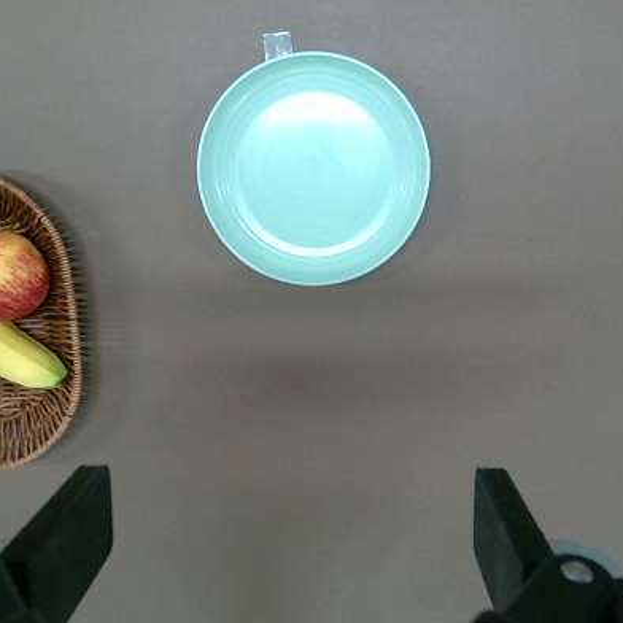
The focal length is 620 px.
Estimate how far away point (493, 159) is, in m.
0.543
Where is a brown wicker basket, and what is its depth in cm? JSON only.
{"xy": [16, 423], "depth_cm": 57.1}
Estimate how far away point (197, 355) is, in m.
0.573
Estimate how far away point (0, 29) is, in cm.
53.3
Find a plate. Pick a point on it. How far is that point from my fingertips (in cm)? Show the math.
Where the fingertips would meet: pixel (295, 481), depth: about 16.4 cm
Plate: pixel (313, 147), depth: about 53.9 cm
Ahead = object depth - fingertip depth = 53.9 - 16.4 = 37.5 cm
Right of the fingertips: about -0.7 cm
Down from the fingertips: about -15.1 cm
Straight-line distance = sqrt(ahead^2 + right^2 + down^2) = sqrt(37.5^2 + (-0.7)^2 + (-15.1)^2) = 40.4 cm
